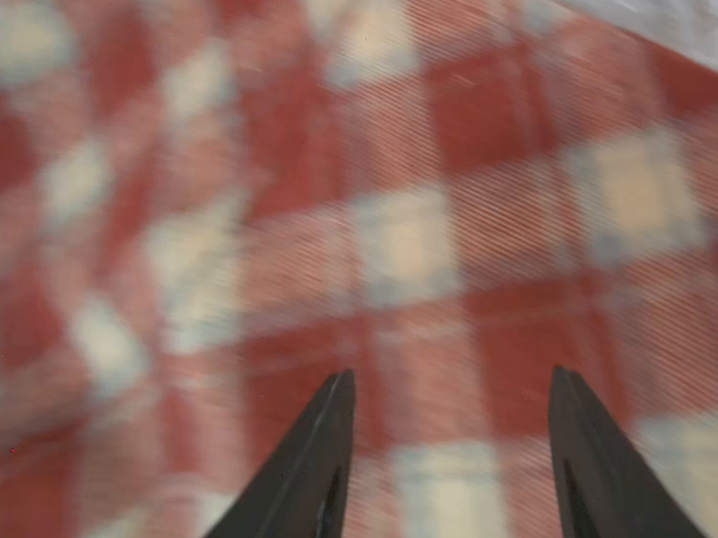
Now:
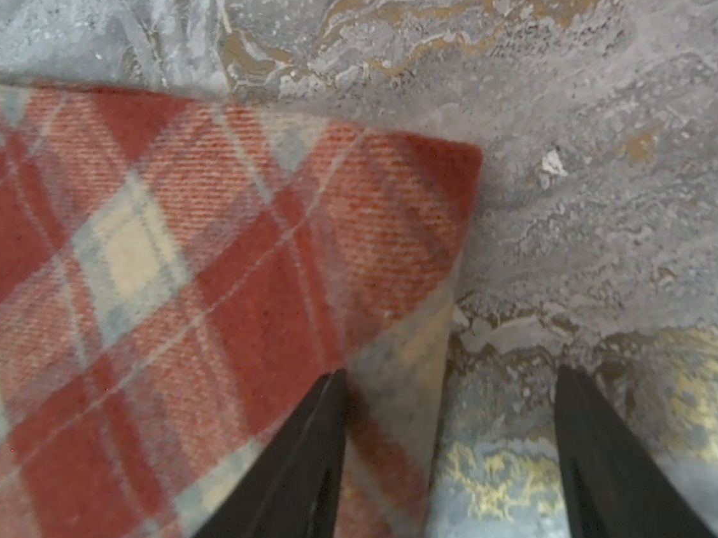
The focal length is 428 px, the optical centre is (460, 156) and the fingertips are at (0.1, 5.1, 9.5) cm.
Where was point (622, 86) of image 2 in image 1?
out of view
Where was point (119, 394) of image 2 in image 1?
[604, 311]
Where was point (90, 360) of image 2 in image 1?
[571, 267]
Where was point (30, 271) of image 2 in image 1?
[503, 161]
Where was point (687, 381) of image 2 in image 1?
out of view
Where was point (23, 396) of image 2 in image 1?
[486, 267]
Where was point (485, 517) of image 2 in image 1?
out of view
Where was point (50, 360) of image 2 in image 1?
[522, 249]
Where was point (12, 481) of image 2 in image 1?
[454, 333]
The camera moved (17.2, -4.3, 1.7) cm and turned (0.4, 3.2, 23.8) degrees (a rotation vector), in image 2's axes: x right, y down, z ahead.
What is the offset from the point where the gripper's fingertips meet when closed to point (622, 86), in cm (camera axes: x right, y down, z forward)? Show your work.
Match in image 1: out of view, so can't triangulate
Estimated depth ≈ 10.9 cm
Right of the camera = (x - centre x) × depth / focal length = (622 - 460) × 10.9 / 428 = 4.1 cm
Down from the camera = (y - centre y) × depth / focal length = (86 - 156) × 10.9 / 428 = -1.8 cm
From the fingertips = (right, down, depth) - fingertips = (4.1, -1.8, 10.9) - (0.1, 5.1, 9.5) = (4.0, -6.9, 1.4) cm
Between the fingers? no
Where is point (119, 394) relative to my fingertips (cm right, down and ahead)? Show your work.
Match in image 1: (604, 311)
Lens distortion: small
Without the rotation = (604, 311) rotated by (-0.4, -3.2, -23.8) degrees = (628, 246)
Shift in x = 628 - 119 = 509 px
Pixels from centre = 628 - 460 = 168 px
Depth = (focal length × move right - pixels from centre × move ahead) / shift = (428 × 17.2 - 168 × 1.7) / 509 = (7361.6 - 285.6) / 509 = 7076 / 509 = 13.9 cm
Right of the camera ≈ -11.1 cm
Down from the camera ≈ 7.3 cm
From the fingertips = (right, down, depth) - fingertips = (-11.1, 7.3, 13.9) - (0.1, 5.1, 9.5) = (-11.2, 2.2, 4.4) cm
Between the fingers? no
